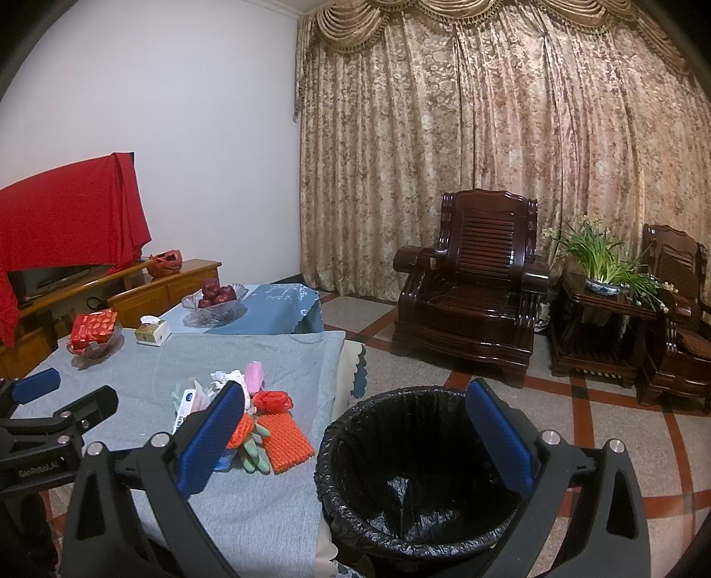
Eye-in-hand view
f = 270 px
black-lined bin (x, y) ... (422, 471)
